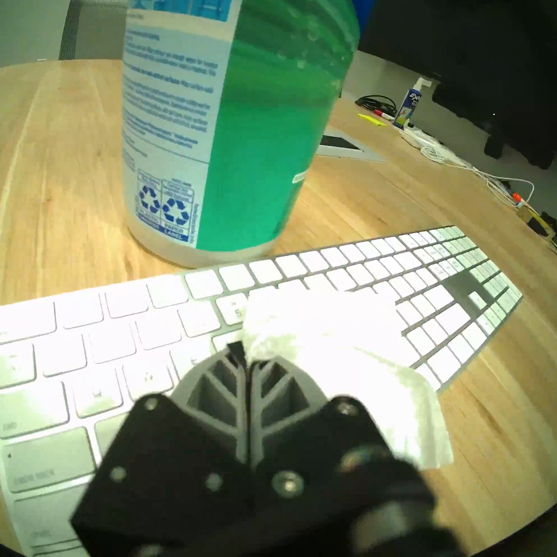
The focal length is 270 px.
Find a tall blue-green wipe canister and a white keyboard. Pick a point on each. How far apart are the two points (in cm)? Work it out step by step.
Tall blue-green wipe canister: at (234, 128), depth: about 10.2 cm
White keyboard: at (133, 330), depth: about 11.3 cm
Difference across the image: about 9.1 cm
Depth difference = 11.3 - 10.2 = 1.1 cm
Distance = sqrt(difference across the image^2 + depth difference^2) = sqrt(9.1^2 + 1.1^2) = 9.2 cm
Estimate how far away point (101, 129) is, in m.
0.27
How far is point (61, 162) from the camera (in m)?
0.20
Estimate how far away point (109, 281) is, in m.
0.14
